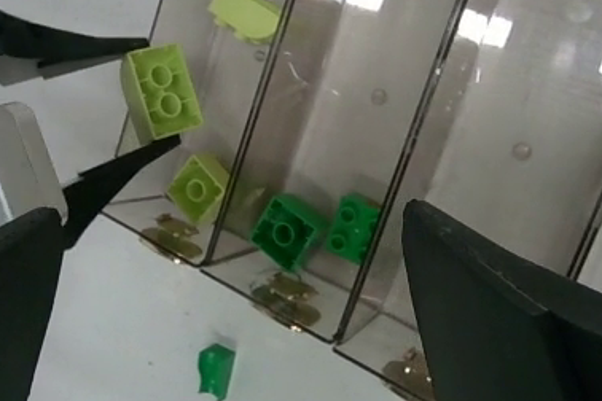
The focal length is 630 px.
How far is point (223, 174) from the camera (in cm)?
38.2
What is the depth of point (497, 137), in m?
0.316
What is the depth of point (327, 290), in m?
0.346
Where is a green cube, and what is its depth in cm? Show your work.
Position in the image: (160, 93)
Endpoints: (145, 47), (171, 134)
Span in the image = sqrt((171 - 145)**2 + (134 - 47)**2) = 91 px
True span ~ 4.7 cm
Depth = focal length * true span / span in the image = 630 * 4.7 / 91 = 32.5 cm
